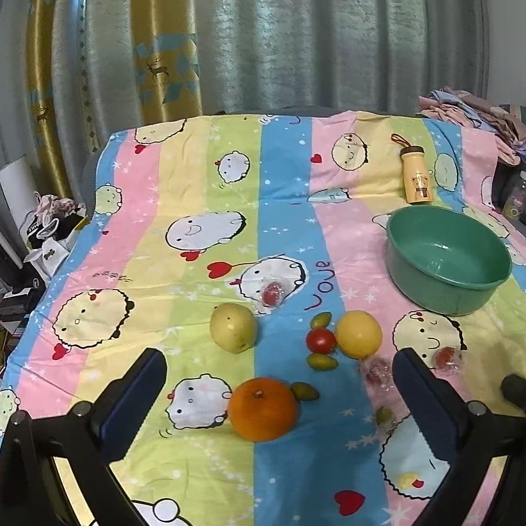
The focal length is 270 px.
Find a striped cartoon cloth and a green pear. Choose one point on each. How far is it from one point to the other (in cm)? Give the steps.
Striped cartoon cloth: pixel (176, 196), depth ≈ 59.6 cm
Green pear: pixel (233, 328), depth ≈ 28.8 cm
Offset across the image ≈ 31.6 cm
Depth offset = 59.6 − 28.8 = 30.8 cm
Distance = √(offset across the image² + depth offset²) = √(31.6² + 30.8²) = 44.1 cm
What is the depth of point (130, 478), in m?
0.177
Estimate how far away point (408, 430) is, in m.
0.214
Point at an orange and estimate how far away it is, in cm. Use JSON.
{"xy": [262, 409], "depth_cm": 21.2}
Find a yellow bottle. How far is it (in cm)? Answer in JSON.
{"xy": [415, 176], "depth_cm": 55.2}
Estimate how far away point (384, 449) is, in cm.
20.3
